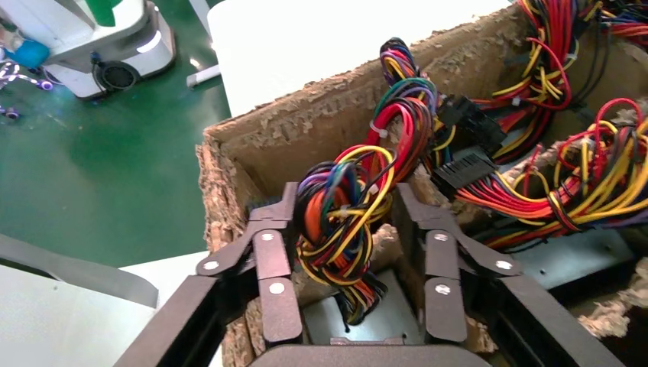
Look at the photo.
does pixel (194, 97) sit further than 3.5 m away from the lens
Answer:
no
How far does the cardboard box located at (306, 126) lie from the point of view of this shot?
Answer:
about 0.25 m
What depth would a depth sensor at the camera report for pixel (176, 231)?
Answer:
about 1.21 m
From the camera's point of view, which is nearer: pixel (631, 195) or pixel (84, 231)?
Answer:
pixel (631, 195)
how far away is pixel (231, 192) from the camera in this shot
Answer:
about 0.22 m
